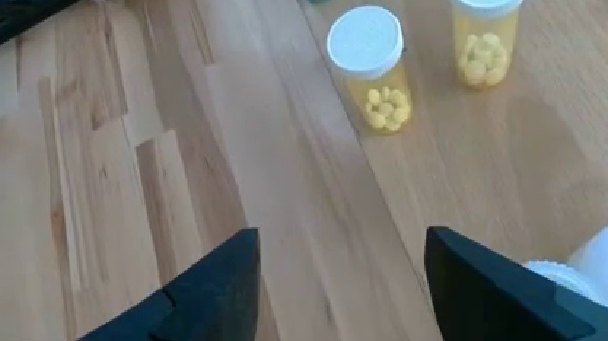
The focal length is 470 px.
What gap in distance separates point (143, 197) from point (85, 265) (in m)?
0.080

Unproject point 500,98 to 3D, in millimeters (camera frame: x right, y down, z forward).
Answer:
(85, -31, 202)

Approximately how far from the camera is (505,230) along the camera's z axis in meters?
0.186

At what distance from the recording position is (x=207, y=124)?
16.88 inches

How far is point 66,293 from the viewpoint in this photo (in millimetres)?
419

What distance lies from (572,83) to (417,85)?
2.50 inches

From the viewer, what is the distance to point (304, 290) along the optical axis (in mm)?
354

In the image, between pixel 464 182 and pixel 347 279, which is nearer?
pixel 464 182

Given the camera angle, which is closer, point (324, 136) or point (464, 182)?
point (464, 182)

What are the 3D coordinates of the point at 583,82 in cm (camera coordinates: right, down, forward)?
(11.6, -3.7, 19.4)

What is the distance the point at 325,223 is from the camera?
0.365 m

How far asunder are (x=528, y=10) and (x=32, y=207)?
1.509 ft

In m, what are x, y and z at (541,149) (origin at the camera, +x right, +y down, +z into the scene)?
(0.097, -0.009, 0.191)

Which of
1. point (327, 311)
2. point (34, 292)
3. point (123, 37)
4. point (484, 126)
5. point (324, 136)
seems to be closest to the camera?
point (484, 126)

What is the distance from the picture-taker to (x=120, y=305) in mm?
399

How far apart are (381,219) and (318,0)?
170 millimetres

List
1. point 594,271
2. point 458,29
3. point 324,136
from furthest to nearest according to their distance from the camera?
1. point 324,136
2. point 458,29
3. point 594,271

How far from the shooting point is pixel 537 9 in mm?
209

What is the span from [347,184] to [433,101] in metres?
0.165

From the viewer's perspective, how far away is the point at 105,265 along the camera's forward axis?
416mm

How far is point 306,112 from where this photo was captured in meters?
0.400

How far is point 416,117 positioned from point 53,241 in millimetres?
378
